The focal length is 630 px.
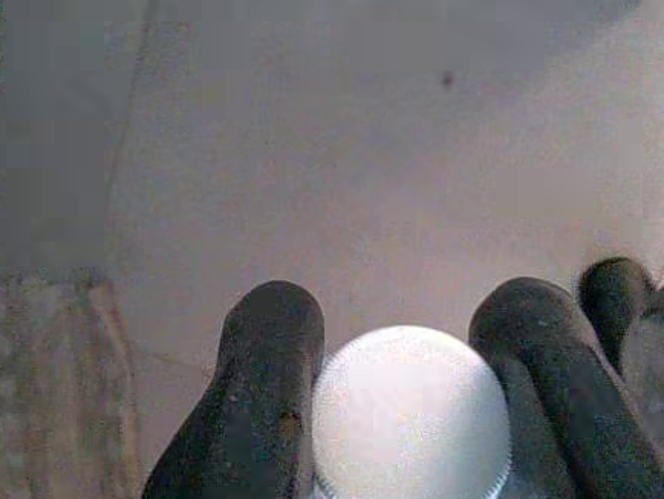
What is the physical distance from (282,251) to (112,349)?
21.6 cm

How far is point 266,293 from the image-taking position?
0.098m

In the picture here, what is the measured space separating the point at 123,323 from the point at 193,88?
0.265 metres

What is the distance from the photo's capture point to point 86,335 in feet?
2.246

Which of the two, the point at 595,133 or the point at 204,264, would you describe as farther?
the point at 204,264

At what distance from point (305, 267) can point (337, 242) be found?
0.043 metres

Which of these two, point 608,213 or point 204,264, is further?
point 204,264

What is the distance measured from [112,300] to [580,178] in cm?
50.2

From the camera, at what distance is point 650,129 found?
1.892ft

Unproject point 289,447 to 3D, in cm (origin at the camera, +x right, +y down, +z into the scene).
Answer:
(-0.5, 2.2, 6.7)

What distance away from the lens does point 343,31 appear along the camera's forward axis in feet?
2.084

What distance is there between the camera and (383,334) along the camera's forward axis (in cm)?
8.4

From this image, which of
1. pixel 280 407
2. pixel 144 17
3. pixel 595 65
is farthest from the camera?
pixel 144 17

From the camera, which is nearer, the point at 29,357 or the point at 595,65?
the point at 595,65

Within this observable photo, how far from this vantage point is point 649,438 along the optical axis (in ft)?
0.208

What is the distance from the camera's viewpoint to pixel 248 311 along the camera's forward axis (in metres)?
0.093

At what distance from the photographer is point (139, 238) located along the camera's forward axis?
69.0 centimetres

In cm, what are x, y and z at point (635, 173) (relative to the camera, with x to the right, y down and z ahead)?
(28.5, -7.1, 58.0)

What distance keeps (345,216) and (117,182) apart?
10.04 inches

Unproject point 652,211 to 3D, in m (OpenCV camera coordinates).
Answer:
(0.301, -0.035, 0.578)

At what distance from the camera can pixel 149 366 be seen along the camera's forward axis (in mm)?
688

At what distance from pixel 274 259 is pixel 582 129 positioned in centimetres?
33.0

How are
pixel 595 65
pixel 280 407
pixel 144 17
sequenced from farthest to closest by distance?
pixel 144 17 → pixel 595 65 → pixel 280 407
